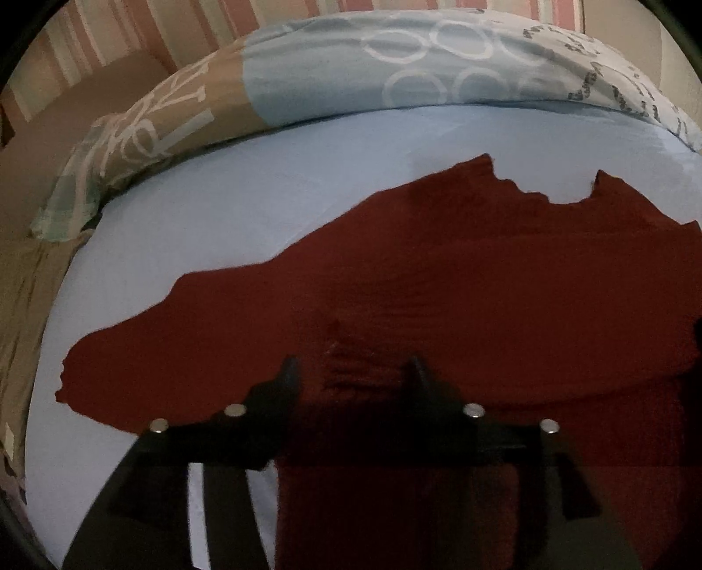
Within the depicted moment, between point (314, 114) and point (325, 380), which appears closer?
point (325, 380)

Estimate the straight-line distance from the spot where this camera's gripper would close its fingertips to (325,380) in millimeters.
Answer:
19

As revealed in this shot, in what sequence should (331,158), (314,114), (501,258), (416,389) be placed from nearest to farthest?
(416,389)
(501,258)
(331,158)
(314,114)

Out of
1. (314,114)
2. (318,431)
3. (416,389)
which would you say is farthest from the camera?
(314,114)

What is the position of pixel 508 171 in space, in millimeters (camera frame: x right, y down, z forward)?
(148, -110, 207)

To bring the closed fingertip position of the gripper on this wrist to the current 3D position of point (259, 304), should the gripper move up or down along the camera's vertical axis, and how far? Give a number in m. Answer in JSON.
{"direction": "up", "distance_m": 0.024}

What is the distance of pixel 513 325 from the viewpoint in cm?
12.1

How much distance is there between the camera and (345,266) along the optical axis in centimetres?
17.5

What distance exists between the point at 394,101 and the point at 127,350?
44.2cm

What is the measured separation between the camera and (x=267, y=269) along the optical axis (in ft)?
0.63

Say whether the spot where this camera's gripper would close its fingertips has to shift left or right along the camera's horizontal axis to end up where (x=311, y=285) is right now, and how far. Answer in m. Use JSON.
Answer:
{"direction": "left", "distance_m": 0.026}

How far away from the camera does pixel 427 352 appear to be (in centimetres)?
12.8

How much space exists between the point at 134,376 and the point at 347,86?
0.42 meters

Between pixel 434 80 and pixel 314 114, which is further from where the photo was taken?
pixel 314 114

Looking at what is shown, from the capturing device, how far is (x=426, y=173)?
226 mm

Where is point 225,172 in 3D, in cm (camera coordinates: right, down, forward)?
(-17.8, -16.2, 32.7)

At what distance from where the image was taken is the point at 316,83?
29.7cm

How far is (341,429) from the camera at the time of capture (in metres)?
0.12

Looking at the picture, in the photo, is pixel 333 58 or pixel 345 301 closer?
pixel 345 301

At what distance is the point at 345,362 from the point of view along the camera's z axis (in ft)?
0.45

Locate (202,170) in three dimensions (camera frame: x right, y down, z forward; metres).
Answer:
(-0.244, -0.192, 0.362)

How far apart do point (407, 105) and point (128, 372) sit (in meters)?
0.46

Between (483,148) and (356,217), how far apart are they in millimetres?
168

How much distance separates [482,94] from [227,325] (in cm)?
42.3

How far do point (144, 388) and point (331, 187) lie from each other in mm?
246

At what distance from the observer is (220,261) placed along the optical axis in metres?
0.22

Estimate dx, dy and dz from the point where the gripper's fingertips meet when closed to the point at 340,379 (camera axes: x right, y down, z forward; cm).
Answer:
(-0.5, 1.2, 0.2)
